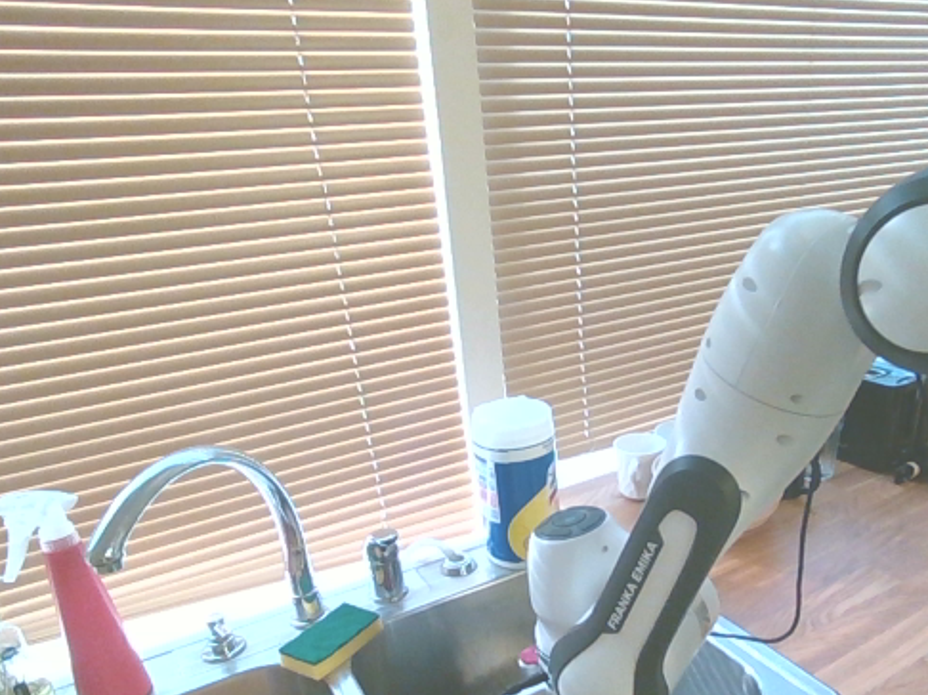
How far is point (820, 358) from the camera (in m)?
0.47
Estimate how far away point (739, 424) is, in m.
0.50
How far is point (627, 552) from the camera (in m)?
0.55
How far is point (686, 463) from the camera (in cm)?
51.2
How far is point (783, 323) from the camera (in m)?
0.47
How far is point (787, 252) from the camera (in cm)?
46.3
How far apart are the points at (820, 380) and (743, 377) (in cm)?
4.7
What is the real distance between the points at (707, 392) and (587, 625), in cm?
20.1
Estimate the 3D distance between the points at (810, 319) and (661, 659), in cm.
26.4
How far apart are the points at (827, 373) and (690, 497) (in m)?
0.12
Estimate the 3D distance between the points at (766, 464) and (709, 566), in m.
0.08
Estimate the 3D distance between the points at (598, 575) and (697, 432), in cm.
20.8
